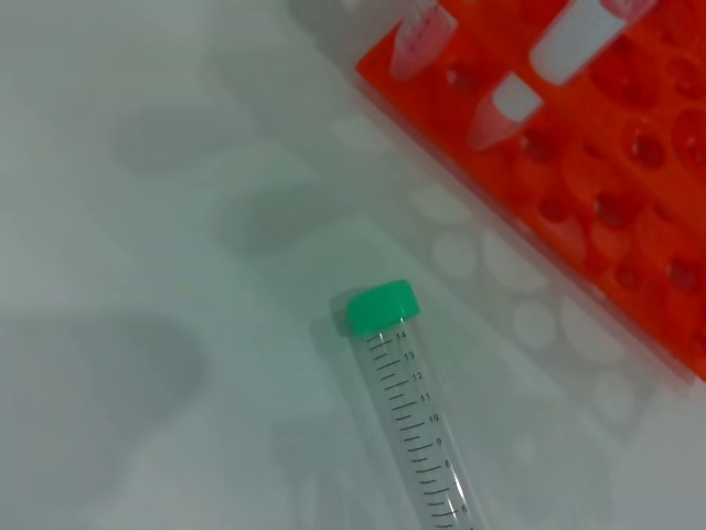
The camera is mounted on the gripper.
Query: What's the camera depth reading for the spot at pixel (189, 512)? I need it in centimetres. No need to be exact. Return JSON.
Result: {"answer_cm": 18}
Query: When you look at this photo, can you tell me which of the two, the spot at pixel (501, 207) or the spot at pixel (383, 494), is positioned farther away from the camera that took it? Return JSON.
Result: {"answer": "spot at pixel (501, 207)"}
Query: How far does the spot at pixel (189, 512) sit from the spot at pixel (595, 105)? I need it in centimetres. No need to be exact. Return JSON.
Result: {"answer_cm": 16}
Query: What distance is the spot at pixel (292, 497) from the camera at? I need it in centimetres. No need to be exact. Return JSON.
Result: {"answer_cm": 19}
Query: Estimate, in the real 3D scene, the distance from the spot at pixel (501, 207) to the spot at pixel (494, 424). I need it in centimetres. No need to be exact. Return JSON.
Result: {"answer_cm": 8}
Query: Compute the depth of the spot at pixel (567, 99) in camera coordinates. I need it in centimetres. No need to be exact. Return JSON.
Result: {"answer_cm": 19}
